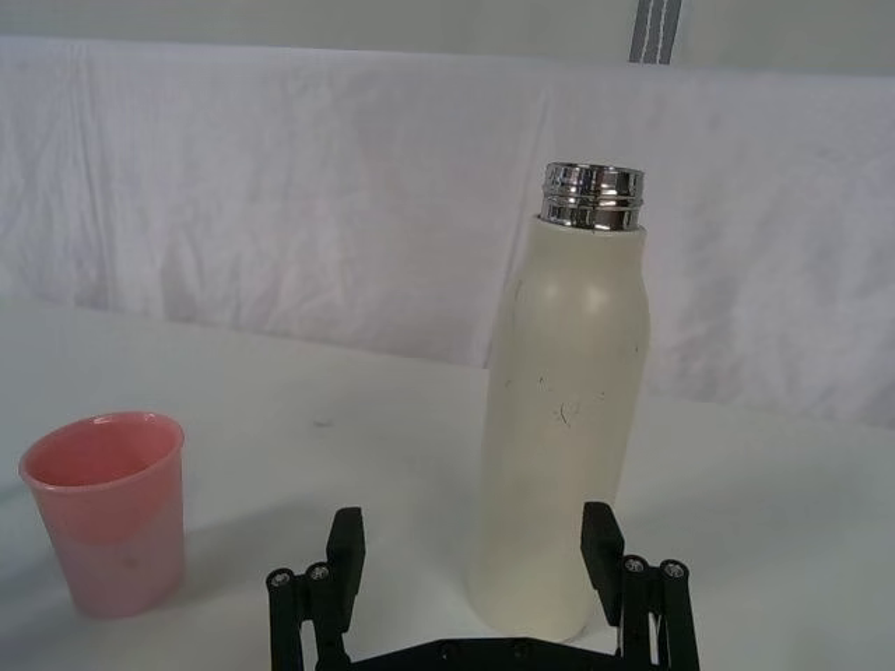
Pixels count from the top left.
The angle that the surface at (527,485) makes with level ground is 89°.
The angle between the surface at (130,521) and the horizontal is 83°.
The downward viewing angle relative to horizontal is 21°.
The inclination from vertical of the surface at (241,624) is 90°.
